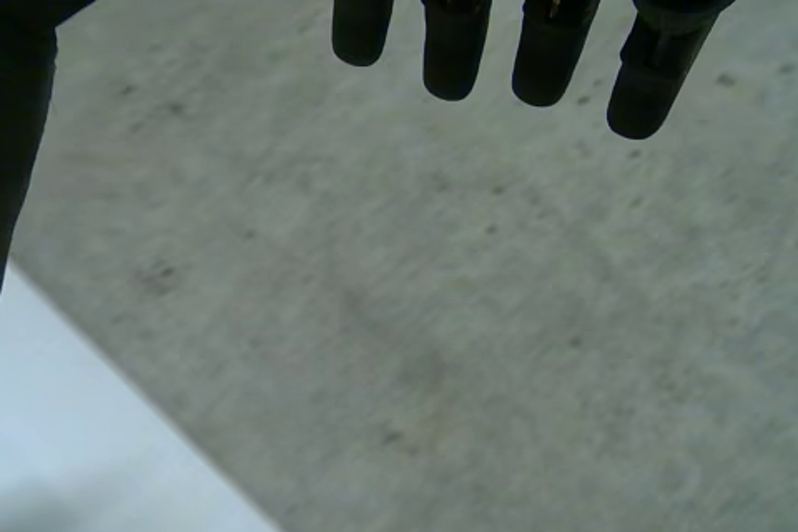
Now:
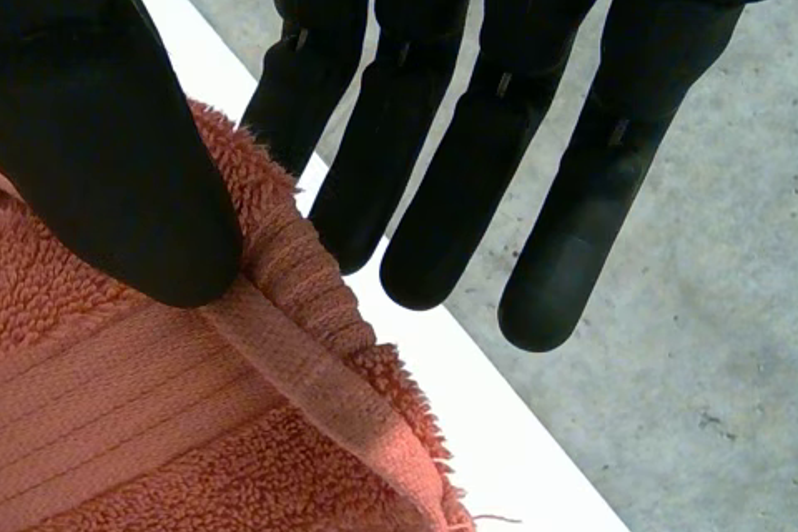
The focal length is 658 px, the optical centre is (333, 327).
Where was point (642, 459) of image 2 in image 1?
[329, 492]
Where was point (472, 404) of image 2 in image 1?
[110, 454]
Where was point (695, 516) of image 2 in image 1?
out of view
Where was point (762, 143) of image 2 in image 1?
[402, 141]
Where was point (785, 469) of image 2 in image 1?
[465, 477]
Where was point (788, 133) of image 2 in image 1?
[424, 131]
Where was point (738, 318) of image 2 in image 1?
[403, 323]
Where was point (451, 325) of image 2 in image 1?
[96, 362]
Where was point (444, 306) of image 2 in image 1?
[90, 342]
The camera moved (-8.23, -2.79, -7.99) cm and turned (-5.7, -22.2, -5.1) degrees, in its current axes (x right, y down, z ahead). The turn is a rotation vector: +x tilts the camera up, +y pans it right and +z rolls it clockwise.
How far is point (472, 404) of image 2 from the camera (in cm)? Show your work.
In image 1: (110, 454)
Lens distortion: small
Corrected for the turn = (110, 454) rotated by (5.7, 22.2, 5.1) degrees = (367, 374)
Disparity in x = 367 - 472 = -105 px
Pixels from centre = 367 - 333 = 34 px
Depth = (focal length * move right - pixels from centre * move ahead) / disparity = (658 * (-8.23) - 34 * (-7.99)) / (-105) = (-5415.34 - (-271.66)) / (-105) = -5143.68 / (-105) = 49.0 cm
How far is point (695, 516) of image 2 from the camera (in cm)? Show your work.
In image 1: out of view, so can't triangulate
Estimated depth: about 52.5 cm
